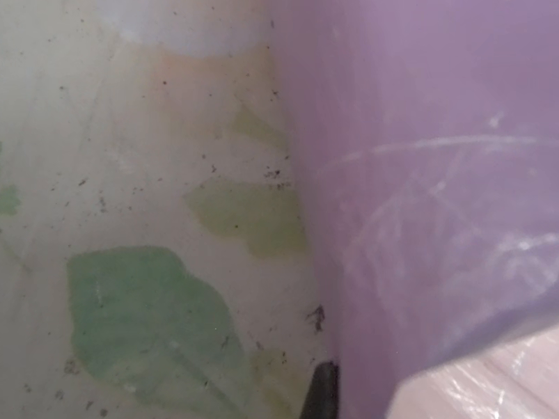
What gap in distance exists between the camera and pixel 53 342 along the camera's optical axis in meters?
0.126

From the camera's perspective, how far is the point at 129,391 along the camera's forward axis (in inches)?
4.96

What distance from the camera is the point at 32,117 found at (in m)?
0.129

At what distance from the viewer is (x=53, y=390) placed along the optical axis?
0.125m

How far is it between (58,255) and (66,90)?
0.040 meters

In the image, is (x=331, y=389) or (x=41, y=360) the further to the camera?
(x=41, y=360)

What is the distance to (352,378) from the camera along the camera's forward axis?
9.2 cm

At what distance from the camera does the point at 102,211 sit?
0.422 feet

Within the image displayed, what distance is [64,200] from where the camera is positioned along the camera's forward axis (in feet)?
0.420

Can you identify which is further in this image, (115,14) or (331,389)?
(115,14)

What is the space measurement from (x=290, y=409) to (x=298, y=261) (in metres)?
0.034

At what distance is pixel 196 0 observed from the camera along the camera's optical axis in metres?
0.135

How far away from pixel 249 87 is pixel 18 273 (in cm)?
7.0

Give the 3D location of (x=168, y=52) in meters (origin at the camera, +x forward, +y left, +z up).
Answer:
(0.133, 0.031, 0.042)

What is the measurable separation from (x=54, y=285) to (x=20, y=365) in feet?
0.057

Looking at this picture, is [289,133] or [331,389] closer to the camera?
[331,389]

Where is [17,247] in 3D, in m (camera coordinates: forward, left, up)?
(0.127, 0.062, -0.007)

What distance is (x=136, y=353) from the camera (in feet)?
0.415

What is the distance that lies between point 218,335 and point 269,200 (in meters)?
0.034

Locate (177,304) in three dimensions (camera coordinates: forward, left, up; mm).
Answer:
(128, 24, -21)

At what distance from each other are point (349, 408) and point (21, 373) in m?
0.081
